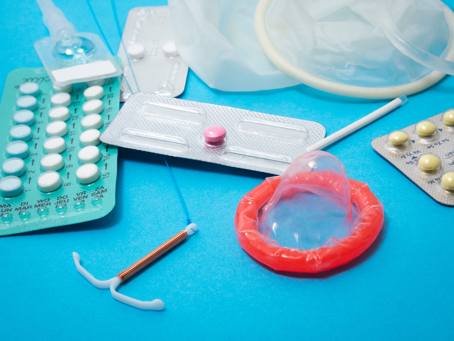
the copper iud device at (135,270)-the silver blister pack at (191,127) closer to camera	copper iud device
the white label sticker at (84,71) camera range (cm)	25.5
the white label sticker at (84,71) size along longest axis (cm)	2.3
